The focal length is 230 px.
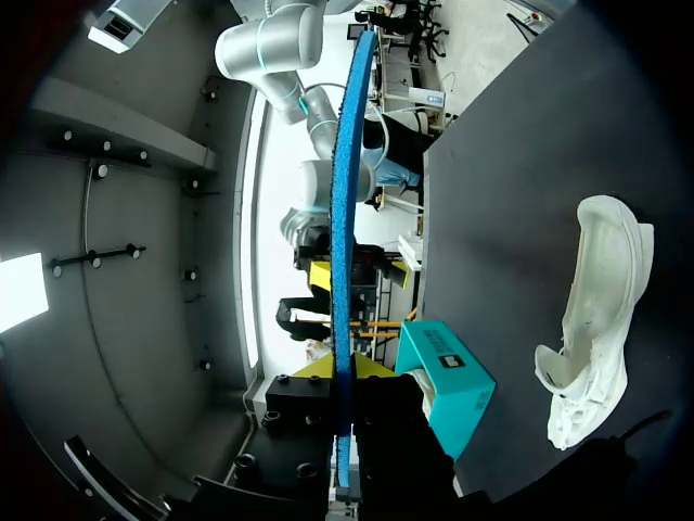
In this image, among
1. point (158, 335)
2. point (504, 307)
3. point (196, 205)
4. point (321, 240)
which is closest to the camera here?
point (321, 240)

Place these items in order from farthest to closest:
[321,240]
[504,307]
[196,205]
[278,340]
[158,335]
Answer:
1. [278,340]
2. [196,205]
3. [158,335]
4. [504,307]
5. [321,240]

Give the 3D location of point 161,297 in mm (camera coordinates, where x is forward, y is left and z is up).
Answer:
(2121, 2256, -391)

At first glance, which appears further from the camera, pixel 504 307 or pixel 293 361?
pixel 293 361

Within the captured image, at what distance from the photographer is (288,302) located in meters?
2.415

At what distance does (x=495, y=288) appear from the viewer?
416 millimetres

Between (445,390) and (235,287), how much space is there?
3.044 meters

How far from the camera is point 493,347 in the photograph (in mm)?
392

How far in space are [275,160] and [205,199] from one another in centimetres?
118.2

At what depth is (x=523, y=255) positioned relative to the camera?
1.064 feet

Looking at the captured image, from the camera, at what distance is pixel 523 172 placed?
30.1 centimetres

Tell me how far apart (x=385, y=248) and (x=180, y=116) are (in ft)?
11.086

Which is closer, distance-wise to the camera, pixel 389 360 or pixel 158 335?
pixel 158 335

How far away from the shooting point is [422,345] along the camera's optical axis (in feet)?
1.801

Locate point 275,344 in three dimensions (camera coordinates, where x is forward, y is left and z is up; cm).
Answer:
(343.4, 111.8, -126.7)

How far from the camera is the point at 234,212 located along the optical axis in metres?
2.772

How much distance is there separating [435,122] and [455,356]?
2904mm

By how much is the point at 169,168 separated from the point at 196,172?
476 mm

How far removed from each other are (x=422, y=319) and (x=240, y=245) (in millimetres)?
2627

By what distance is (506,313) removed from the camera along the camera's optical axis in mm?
364

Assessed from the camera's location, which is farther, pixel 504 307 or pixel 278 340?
pixel 278 340

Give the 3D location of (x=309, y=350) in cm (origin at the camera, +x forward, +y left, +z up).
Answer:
(340.1, 56.0, -131.6)

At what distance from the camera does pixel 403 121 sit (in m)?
2.030
